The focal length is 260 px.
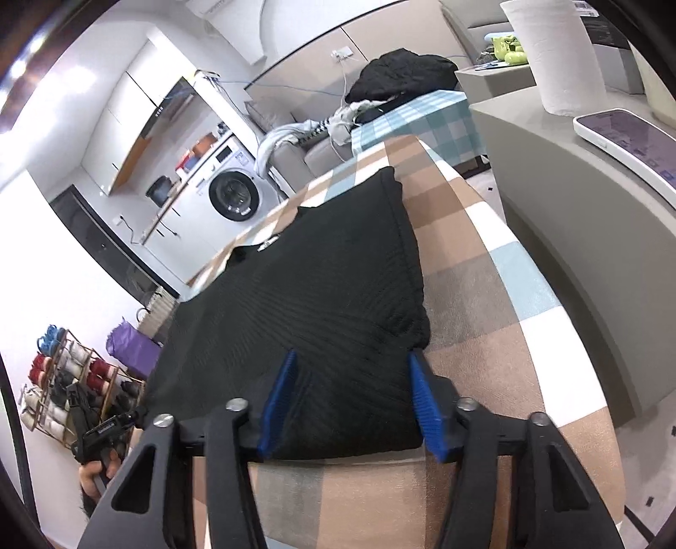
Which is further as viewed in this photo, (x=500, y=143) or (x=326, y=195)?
(x=326, y=195)

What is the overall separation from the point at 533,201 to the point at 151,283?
13.742 ft

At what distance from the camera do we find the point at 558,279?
237 millimetres

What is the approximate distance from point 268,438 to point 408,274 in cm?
14.1

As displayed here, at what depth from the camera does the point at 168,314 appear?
1626 millimetres

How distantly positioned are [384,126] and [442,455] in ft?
4.668

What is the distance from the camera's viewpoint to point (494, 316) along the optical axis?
0.141 m

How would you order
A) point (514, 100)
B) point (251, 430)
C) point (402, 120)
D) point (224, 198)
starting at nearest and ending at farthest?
point (251, 430) < point (514, 100) < point (402, 120) < point (224, 198)

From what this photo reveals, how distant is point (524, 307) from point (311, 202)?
1.515ft

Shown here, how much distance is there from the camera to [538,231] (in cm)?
25.2

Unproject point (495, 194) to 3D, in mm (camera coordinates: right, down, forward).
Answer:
(628, -406, 909)

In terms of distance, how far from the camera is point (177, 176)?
2704 mm

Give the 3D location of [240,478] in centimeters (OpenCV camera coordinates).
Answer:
(-2.6, 4.5, 4.7)

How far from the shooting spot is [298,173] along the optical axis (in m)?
1.889

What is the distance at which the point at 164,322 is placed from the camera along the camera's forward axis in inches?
63.81

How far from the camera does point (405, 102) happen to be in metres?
1.376

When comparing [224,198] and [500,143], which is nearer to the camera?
[500,143]

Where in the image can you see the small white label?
(267, 244)
